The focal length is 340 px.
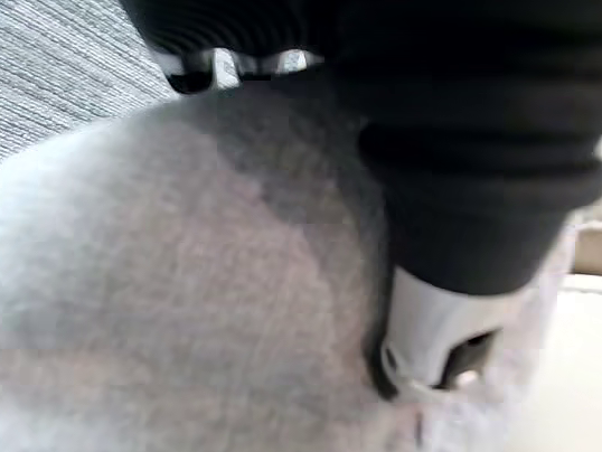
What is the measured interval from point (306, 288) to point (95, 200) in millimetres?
47

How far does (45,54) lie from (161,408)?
1.303 ft

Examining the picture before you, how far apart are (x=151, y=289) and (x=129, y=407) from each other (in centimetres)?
2.1

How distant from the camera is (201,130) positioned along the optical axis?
0.078 meters

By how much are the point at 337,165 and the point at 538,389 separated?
0.363 feet

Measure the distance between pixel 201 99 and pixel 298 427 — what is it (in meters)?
0.080

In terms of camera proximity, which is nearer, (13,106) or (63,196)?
(63,196)

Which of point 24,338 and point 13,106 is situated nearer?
point 24,338

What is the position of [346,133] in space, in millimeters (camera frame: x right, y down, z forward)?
(11, -22, 80)

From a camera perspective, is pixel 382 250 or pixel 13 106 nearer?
pixel 382 250

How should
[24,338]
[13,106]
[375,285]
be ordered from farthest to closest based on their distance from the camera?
[13,106]
[375,285]
[24,338]

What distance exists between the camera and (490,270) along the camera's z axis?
6.1 cm

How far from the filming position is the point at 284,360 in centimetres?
7.3

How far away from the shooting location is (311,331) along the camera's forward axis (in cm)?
7.5

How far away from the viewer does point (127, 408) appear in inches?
2.39

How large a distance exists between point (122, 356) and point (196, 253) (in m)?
0.023

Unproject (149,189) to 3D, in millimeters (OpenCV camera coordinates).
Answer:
(-32, -8, 71)

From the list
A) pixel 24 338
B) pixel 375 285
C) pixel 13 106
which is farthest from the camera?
pixel 13 106

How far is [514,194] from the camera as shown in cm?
5.3

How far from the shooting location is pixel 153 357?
64 mm

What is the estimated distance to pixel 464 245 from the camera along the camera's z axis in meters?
0.060

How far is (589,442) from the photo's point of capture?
0.105m

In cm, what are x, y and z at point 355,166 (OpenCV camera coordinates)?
(1.3, -1.4, 7.9)
